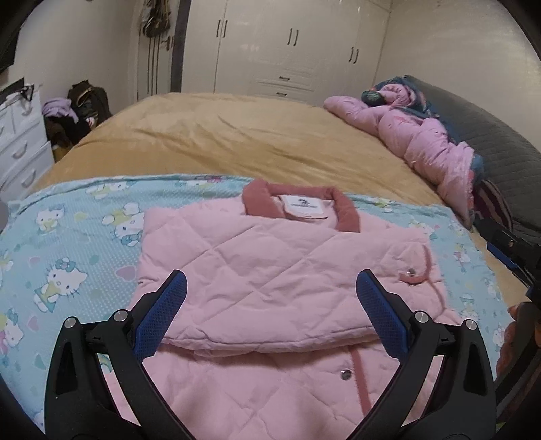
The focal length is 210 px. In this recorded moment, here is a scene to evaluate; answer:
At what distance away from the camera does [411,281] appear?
0.830 feet

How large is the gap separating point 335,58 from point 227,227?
2.667m

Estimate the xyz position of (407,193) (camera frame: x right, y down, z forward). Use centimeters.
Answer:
(48.4, -7.9, 61.8)

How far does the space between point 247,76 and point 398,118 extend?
5.814 ft

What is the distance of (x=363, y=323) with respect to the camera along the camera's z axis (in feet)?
0.626

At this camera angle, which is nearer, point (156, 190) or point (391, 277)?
point (391, 277)

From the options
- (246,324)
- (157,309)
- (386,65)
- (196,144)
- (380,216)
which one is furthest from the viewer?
(386,65)

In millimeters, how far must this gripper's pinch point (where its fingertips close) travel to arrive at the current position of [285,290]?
93

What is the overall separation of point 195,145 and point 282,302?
0.535 metres

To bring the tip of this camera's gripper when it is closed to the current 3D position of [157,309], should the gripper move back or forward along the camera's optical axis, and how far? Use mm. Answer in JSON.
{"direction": "back", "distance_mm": 56}

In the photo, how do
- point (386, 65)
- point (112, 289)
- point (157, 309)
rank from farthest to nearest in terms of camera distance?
1. point (386, 65)
2. point (112, 289)
3. point (157, 309)

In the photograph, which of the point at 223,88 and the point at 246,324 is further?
the point at 223,88

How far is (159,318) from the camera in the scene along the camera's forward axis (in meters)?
0.074

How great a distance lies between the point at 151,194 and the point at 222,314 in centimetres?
31.8

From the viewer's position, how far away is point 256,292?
0.205 m

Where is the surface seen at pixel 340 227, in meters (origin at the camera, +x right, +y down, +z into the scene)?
(0.129, 0.022, 0.368)

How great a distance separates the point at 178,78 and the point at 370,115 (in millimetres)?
2103

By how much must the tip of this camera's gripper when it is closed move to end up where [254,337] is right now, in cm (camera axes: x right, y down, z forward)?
(-1.5, 7.8, 3.9)

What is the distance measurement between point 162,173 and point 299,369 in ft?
1.566

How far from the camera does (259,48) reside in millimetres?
1761

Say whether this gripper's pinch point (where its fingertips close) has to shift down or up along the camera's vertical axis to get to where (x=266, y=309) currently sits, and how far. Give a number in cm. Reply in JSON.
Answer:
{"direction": "down", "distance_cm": 5.8}

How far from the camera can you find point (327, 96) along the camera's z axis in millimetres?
2263

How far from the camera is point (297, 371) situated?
0.605 ft

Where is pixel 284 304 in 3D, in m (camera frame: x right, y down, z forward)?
(0.015, 0.090, 0.198)

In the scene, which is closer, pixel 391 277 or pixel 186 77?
pixel 391 277

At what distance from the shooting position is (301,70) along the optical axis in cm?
200.7

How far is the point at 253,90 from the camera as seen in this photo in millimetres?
2113
